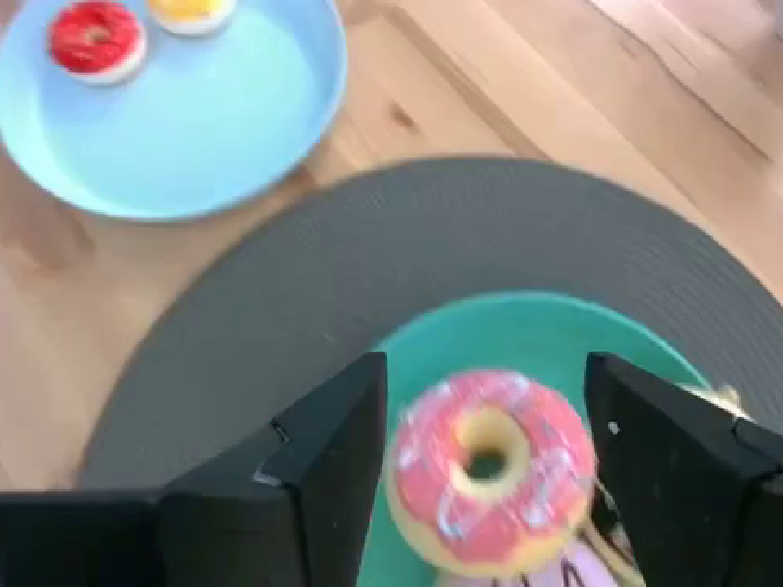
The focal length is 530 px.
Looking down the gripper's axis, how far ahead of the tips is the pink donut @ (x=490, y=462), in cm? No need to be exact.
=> Approx. 8 cm
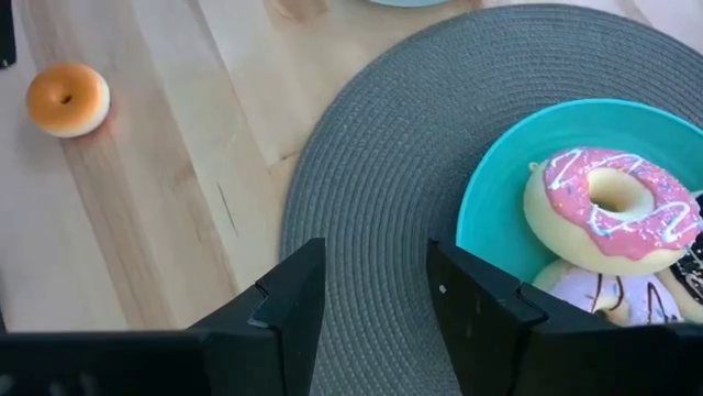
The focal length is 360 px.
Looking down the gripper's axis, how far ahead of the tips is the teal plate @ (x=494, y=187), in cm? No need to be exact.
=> Approx. 12 cm
